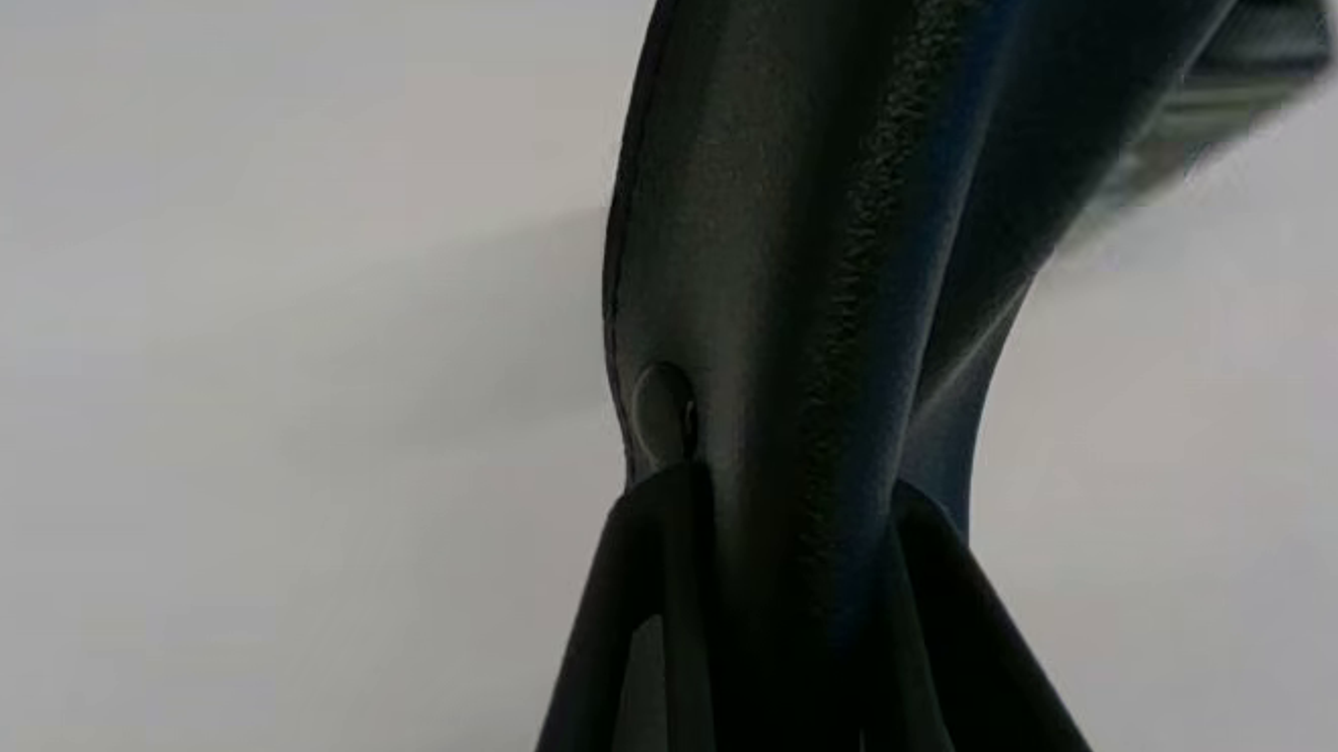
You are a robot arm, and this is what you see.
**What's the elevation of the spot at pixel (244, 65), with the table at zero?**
It's 0.0 cm up.

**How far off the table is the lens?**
It's 27.0 cm up.

